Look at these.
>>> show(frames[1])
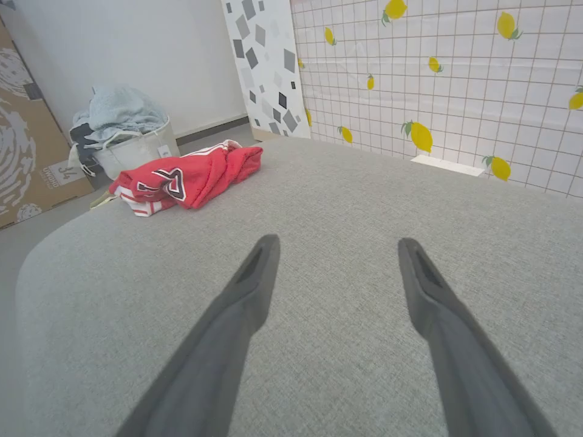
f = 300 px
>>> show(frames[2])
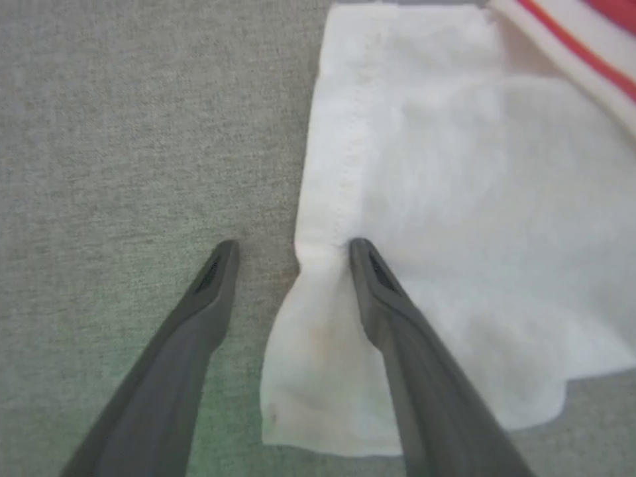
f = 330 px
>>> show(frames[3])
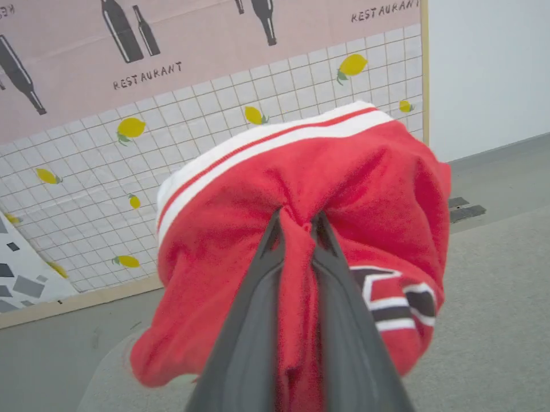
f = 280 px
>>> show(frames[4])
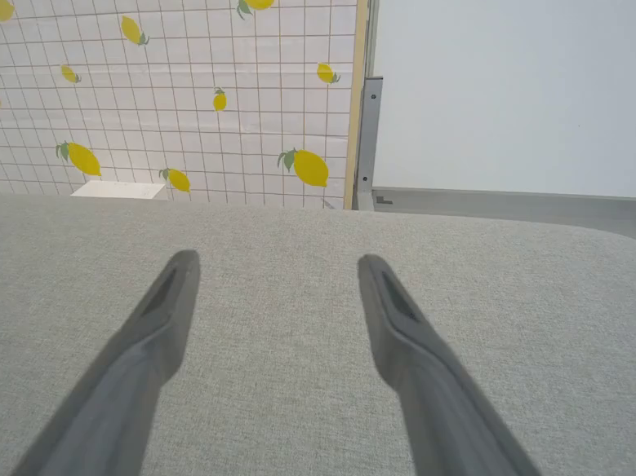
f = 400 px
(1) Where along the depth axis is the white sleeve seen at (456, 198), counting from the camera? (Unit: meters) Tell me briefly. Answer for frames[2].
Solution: The depth is 0.102 m.
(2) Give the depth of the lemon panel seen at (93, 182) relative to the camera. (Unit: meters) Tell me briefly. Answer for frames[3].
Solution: Roughly 0.790 m from the viewpoint.
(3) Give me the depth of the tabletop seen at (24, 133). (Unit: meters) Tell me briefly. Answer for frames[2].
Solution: It's roughly 0.092 m from the lens.
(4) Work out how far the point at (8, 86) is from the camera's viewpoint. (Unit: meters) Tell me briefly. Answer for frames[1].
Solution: 1.326 m.
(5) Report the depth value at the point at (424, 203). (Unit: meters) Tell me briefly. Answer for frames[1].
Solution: 0.314 m from the camera.
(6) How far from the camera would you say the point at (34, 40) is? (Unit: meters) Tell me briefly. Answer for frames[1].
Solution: The depth is 1.460 m.
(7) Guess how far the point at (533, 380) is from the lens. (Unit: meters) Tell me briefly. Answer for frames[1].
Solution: Close to 0.149 m.
